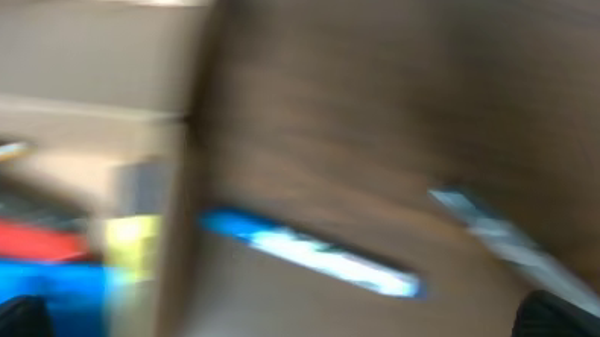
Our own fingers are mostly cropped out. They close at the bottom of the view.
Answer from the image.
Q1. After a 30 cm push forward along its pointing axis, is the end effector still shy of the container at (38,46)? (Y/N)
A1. N

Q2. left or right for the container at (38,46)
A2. Left

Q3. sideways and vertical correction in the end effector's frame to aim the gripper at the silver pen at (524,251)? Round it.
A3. Right: 16 cm, then down: 12 cm

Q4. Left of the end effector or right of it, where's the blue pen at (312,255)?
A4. Right

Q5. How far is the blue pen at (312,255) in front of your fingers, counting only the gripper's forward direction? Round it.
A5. 18 cm

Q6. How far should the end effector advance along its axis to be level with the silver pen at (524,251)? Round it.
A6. 19 cm

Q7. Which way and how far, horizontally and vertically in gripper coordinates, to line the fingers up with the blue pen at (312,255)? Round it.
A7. Right: 2 cm, then down: 12 cm

